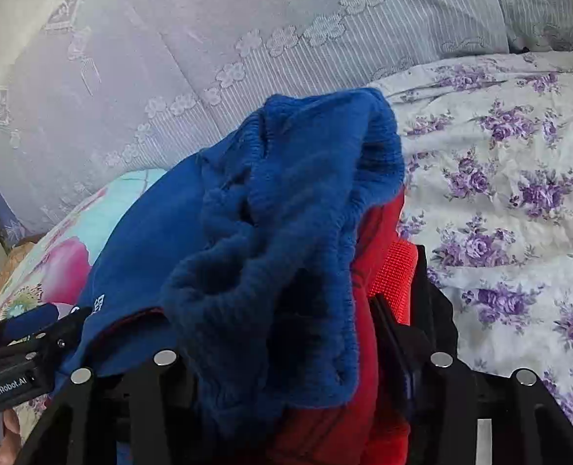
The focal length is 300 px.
The bed @ (x=551, y=210) sits 7.4 inches from the camera.
Looking at the point at (x=215, y=330) and the point at (x=70, y=226), the camera sits closer to the point at (x=215, y=330).
As for the point at (x=347, y=360) and the point at (x=526, y=161), the farther away is the point at (x=526, y=161).
The point at (x=522, y=83) lies at roughly 8.9 inches from the camera.
